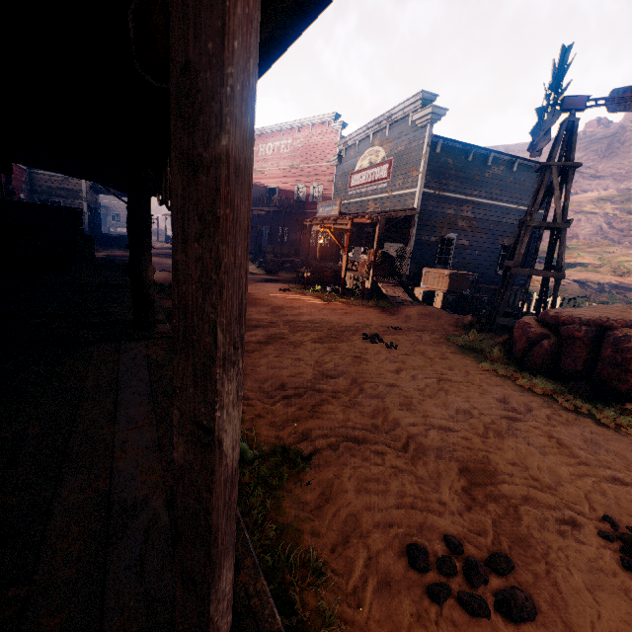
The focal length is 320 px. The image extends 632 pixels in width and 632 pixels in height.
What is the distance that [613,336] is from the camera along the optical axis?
5996 millimetres

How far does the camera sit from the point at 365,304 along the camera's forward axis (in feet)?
44.0

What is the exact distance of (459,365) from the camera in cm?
731

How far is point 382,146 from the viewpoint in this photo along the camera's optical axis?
1661cm

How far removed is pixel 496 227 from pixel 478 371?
38.3ft

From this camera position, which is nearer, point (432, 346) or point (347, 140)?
point (432, 346)

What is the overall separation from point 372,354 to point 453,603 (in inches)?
211

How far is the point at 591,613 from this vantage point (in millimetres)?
2359

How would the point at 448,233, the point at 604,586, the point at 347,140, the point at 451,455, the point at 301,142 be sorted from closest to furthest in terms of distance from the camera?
the point at 604,586 → the point at 451,455 → the point at 448,233 → the point at 347,140 → the point at 301,142

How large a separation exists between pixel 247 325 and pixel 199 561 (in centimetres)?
794

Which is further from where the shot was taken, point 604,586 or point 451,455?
point 451,455

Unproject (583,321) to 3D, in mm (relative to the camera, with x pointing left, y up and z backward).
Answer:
(-5524, -112, -6535)

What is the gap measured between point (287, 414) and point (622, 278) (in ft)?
121

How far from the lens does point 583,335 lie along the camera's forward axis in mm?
6363

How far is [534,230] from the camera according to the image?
16.7 m

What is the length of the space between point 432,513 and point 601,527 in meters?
1.72

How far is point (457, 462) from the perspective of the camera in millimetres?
3928

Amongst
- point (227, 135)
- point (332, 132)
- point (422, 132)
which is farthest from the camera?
point (332, 132)

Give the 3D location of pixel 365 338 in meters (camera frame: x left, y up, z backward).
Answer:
(-1.35, -0.60, -8.59)

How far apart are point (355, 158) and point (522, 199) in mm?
9617

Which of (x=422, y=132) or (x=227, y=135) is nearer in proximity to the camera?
(x=227, y=135)

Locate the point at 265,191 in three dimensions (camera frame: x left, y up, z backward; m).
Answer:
(5.32, 13.06, -33.03)

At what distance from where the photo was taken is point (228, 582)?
1152 millimetres
